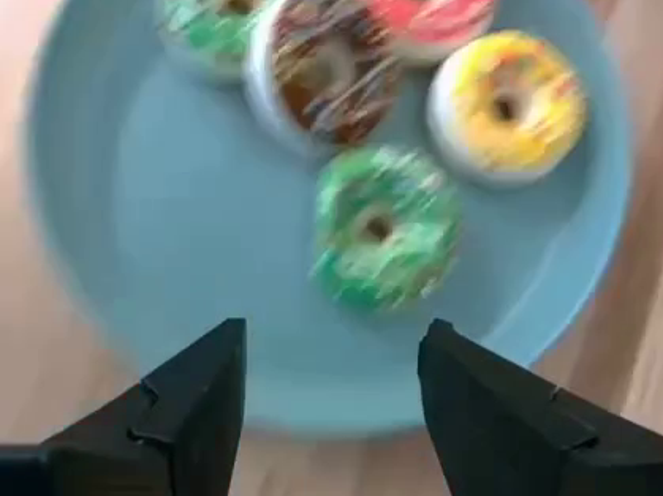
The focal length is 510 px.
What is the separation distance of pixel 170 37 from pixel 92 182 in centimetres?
5.3

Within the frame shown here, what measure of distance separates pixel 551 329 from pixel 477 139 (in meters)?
0.06

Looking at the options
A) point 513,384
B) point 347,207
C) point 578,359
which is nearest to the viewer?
point 513,384

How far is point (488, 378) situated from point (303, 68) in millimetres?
102

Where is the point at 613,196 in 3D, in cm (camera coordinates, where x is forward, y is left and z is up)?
(16.9, -8.9, 1.6)

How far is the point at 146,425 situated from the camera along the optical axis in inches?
2.36

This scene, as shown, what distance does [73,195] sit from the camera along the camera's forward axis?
15.7 centimetres

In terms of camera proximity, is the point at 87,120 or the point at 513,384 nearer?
the point at 513,384

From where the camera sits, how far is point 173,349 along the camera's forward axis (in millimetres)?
150

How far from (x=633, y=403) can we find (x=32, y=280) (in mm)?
199

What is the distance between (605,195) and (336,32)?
9.9 cm

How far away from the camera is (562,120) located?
0.17m

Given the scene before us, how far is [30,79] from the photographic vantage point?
155 millimetres

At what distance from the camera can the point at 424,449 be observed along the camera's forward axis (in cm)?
16.1

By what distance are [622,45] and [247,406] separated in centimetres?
18.8

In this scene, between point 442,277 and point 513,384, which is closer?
point 513,384

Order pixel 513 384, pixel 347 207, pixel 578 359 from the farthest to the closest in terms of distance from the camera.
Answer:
pixel 578 359 → pixel 347 207 → pixel 513 384

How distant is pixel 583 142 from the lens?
0.573ft

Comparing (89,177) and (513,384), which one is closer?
(513,384)

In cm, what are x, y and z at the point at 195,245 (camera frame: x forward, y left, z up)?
(16.1, 4.4, 0.1)

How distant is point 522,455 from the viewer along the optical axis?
0.228 ft

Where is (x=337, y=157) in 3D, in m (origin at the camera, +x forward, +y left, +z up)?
(0.160, -0.002, 0.028)

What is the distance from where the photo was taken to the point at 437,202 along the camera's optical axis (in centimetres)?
15.6
